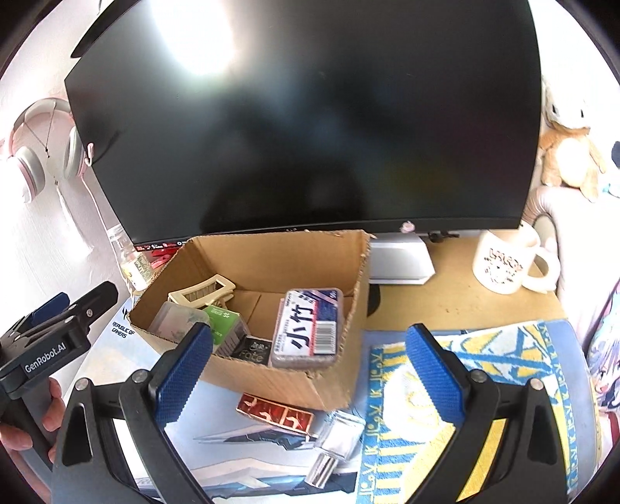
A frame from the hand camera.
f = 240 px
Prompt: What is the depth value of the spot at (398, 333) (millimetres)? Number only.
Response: 255

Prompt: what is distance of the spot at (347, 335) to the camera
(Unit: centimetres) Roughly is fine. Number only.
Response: 15

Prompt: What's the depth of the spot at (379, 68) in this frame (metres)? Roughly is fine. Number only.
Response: 0.15

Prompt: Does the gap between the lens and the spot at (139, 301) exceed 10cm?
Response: Yes

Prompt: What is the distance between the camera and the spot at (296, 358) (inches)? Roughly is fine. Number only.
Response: 7

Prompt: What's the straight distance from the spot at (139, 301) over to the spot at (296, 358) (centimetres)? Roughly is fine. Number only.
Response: 19

